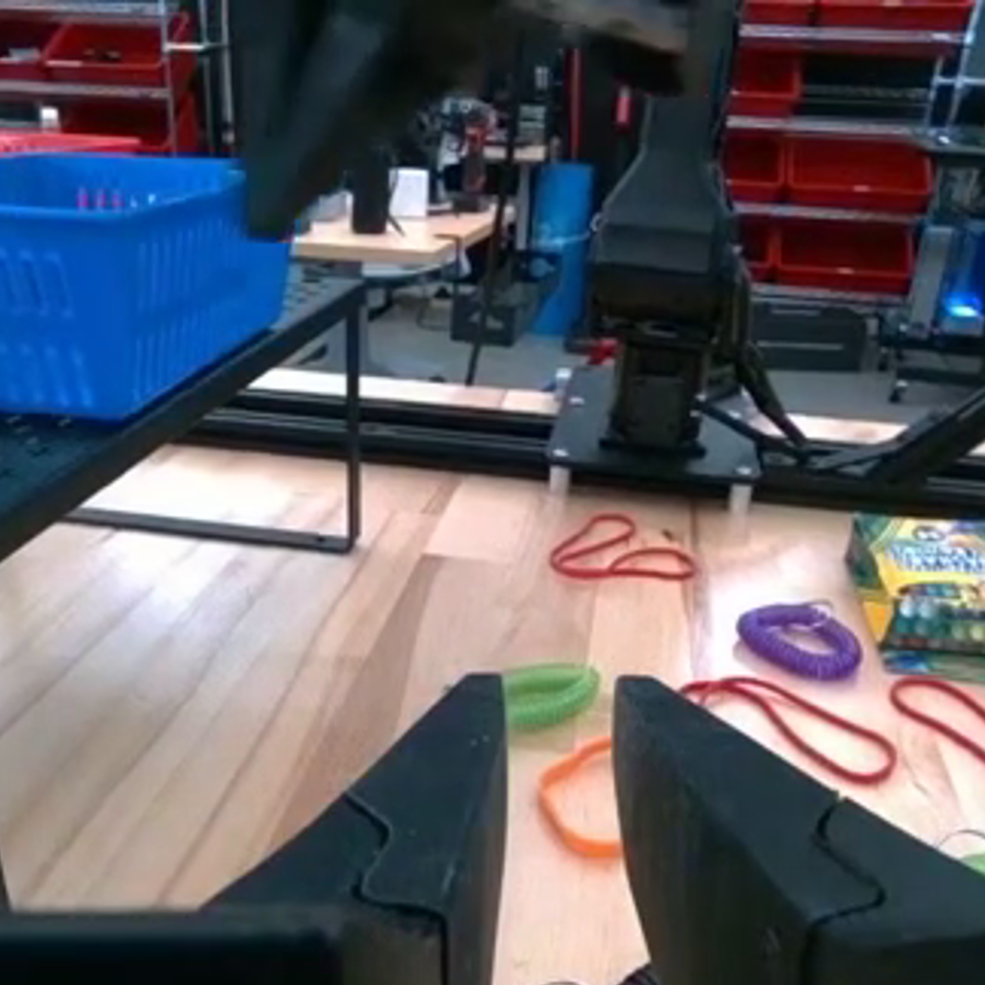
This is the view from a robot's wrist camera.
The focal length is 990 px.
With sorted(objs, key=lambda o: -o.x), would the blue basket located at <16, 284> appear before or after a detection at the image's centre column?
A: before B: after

B: after

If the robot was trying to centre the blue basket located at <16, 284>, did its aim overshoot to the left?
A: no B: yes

A: no

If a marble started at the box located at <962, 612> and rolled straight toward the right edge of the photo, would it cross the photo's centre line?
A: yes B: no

B: no

